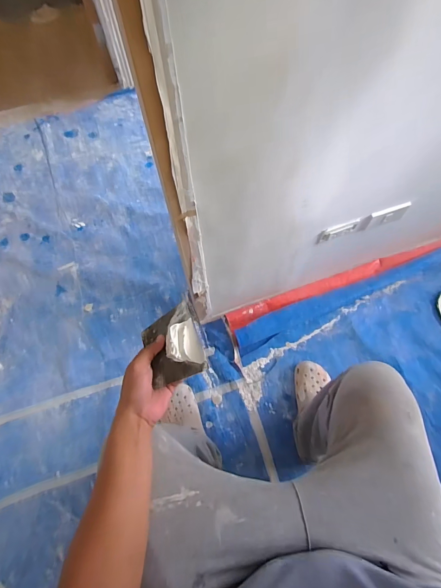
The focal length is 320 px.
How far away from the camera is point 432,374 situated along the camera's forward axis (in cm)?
102.6

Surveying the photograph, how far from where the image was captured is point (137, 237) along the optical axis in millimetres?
1251

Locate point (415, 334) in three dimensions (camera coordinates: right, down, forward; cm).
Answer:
(63.2, 12.8, 107.8)

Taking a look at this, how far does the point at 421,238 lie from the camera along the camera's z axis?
1087 mm

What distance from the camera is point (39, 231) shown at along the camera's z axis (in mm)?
1257

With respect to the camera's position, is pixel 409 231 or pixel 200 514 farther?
pixel 409 231

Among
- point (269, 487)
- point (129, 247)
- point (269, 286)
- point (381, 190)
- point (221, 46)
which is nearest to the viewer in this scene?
point (221, 46)

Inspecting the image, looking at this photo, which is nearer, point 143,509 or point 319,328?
point 143,509

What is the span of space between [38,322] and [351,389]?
101.3cm

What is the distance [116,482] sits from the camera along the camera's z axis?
436 millimetres

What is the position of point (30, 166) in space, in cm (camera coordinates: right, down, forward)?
(-85.4, -57.5, 140.5)

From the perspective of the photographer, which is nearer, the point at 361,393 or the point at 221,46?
the point at 221,46

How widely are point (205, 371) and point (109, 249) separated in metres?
0.595

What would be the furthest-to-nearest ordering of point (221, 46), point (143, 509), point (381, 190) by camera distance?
1. point (381, 190)
2. point (143, 509)
3. point (221, 46)

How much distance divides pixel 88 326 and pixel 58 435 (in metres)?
0.333

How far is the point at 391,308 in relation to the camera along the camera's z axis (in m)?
1.126

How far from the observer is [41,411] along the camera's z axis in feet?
3.239

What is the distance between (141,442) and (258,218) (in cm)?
46.3

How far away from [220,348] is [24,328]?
2.188 ft

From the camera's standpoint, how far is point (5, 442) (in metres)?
0.947

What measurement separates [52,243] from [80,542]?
108.5 centimetres

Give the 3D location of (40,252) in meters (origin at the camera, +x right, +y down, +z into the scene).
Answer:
(-0.685, -0.159, 1.210)

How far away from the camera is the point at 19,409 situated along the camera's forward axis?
993mm
